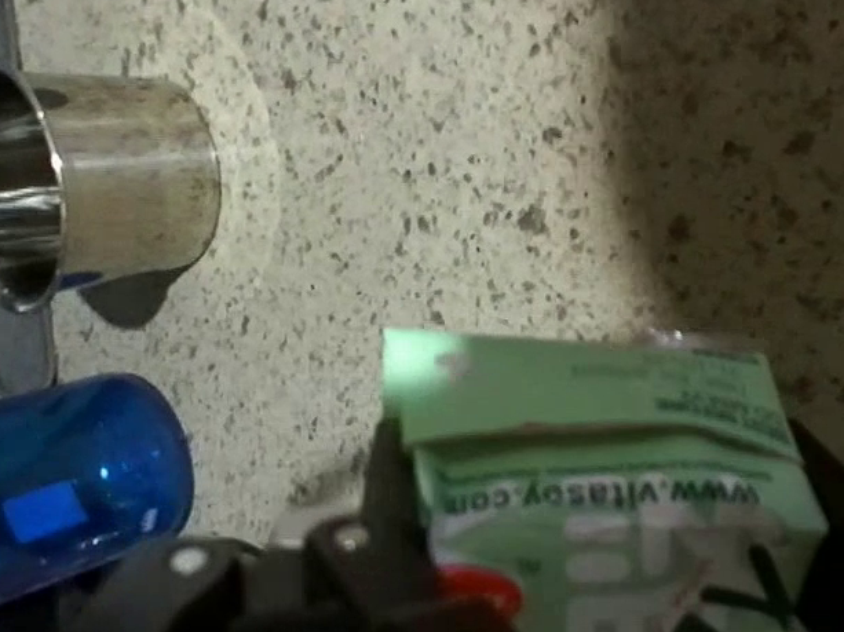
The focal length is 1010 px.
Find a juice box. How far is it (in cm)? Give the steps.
Location: (603, 519)
Endpoints: (417, 510), (826, 535)
Size in the image = √((826 - 417)² + (535 - 510)²) = 410 px
Actual size ≈ 5.6 cm
Depth = focal length · actual size / size in the image = 1010 · 5.6 / 410 = 13.8 cm
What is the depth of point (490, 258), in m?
0.331
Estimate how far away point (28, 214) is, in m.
0.426
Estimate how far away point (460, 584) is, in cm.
13.5
